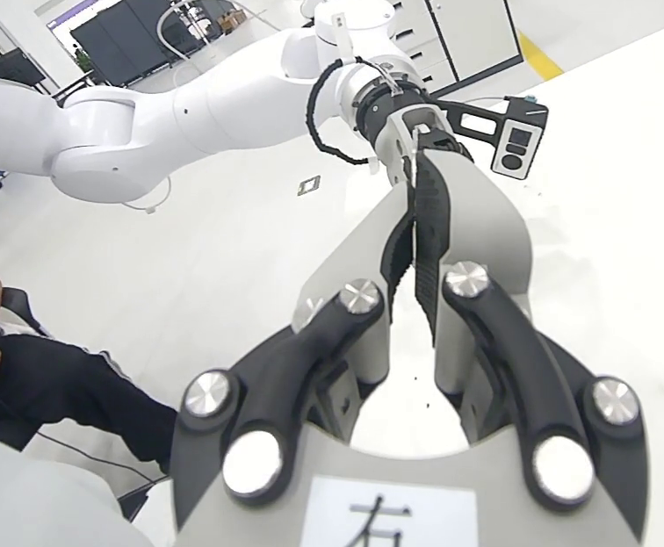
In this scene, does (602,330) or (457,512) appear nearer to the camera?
(457,512)

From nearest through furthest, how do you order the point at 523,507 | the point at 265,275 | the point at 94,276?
the point at 523,507 < the point at 265,275 < the point at 94,276

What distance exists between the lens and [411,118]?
272 millimetres

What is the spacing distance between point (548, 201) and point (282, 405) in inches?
16.50

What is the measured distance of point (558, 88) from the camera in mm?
512

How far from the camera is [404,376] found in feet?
1.28

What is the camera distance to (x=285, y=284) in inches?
69.51

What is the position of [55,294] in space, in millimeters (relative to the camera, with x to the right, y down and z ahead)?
(-1861, 131, 3112)

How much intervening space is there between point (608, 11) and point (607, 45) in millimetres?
365

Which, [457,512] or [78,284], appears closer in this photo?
[457,512]

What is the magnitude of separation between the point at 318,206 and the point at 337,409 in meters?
1.94

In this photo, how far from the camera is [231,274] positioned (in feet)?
6.69

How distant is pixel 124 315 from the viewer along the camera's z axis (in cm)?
237.1

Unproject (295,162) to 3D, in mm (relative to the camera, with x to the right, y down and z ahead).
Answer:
(-211, -647, 2448)

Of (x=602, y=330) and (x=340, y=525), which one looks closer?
(x=340, y=525)

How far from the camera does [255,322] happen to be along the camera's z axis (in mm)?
1726

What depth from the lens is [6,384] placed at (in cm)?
103.5

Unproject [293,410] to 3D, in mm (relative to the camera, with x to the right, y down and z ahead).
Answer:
(-6, 22, 75)

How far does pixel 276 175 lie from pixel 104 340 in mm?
1211

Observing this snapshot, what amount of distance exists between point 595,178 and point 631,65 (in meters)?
0.22

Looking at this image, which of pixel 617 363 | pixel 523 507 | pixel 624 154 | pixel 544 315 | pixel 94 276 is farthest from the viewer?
pixel 94 276

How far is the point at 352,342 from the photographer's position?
0.267 feet

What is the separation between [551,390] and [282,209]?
215.5cm
